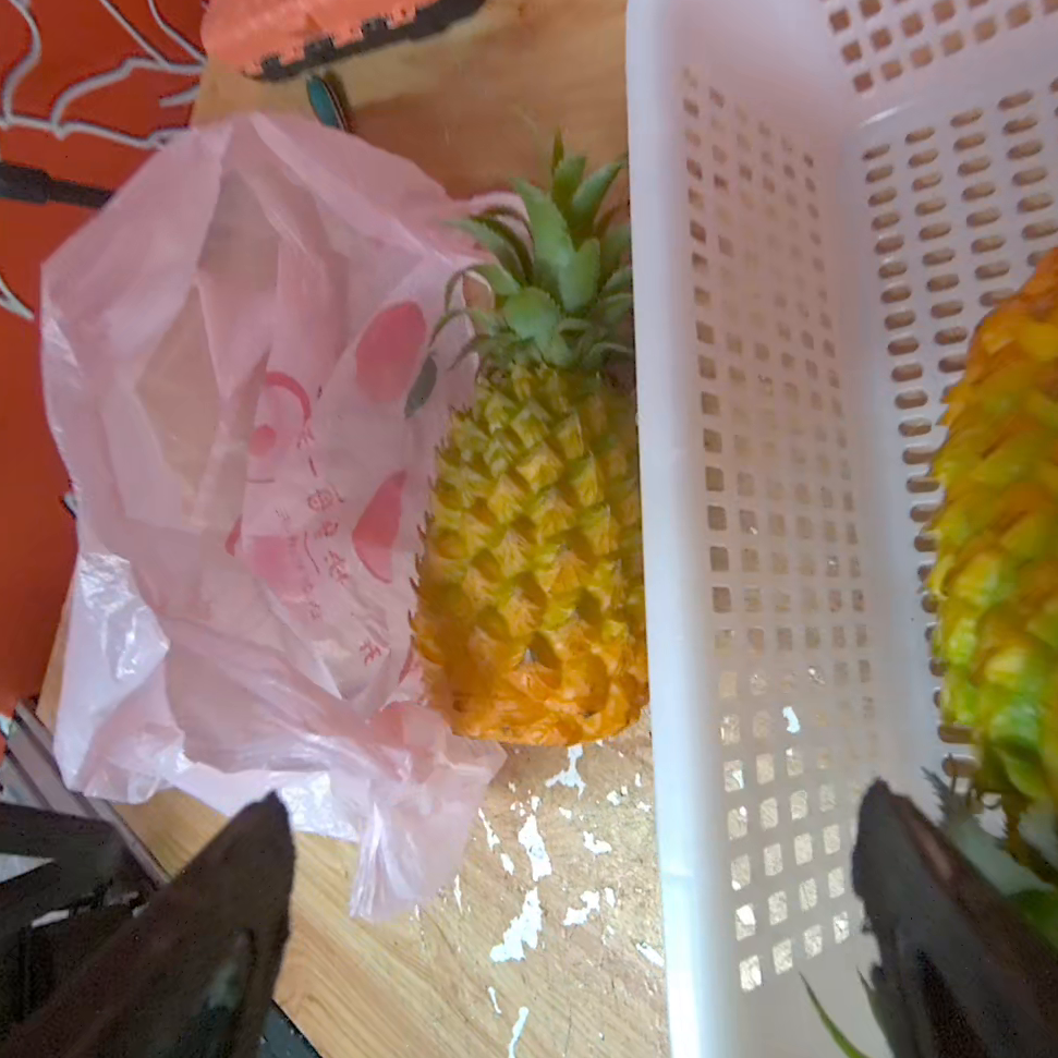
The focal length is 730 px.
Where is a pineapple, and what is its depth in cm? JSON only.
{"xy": [531, 563], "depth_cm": 24.9}
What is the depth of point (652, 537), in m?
0.201
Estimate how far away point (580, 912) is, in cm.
30.9
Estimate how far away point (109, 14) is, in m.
0.685
